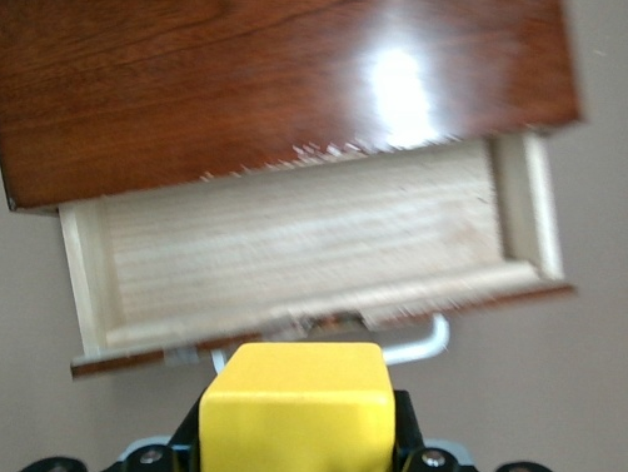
**Question:** Estimate how far from the lens the block at (299,438) is.
**Answer:** Roughly 0.128 meters.

**Question:** What's the additional depth of the surface at (587,20) compared with the surface at (190,351)?
**Answer:** Roughly 0.219 meters.

**Question:** What's nearer the camera in this picture, the surface at (255,358) or the open drawer at (312,252)?
**Answer:** The surface at (255,358).

**Question:** What's the distance to the surface at (297,357) from the camera position?
**Answer:** Roughly 0.161 meters.

